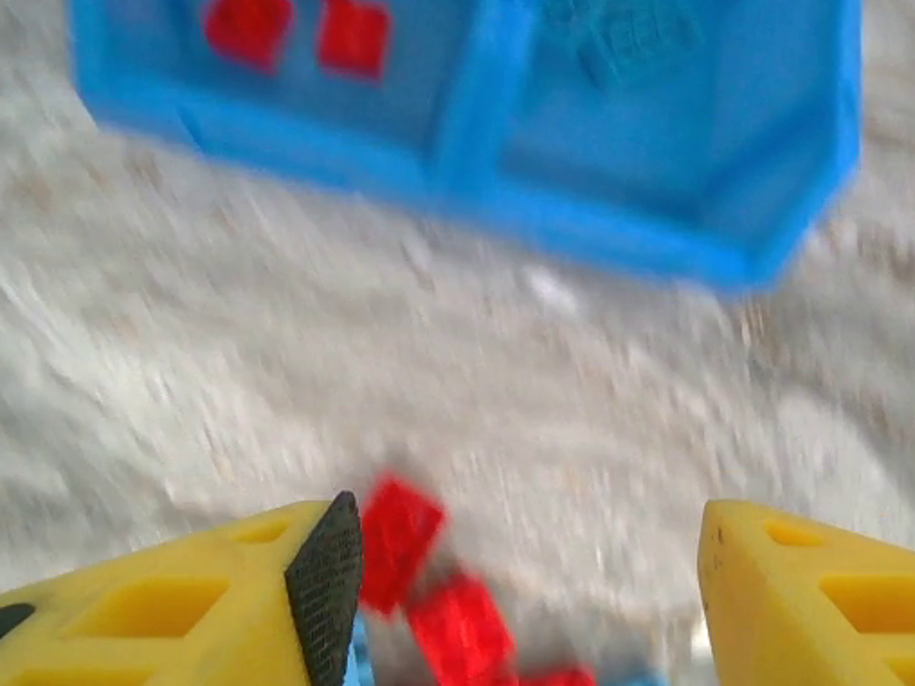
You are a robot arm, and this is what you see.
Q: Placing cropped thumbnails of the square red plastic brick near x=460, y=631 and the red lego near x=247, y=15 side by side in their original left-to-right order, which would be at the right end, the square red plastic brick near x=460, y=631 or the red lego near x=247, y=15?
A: the square red plastic brick
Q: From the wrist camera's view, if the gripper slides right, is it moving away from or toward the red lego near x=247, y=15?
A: away from
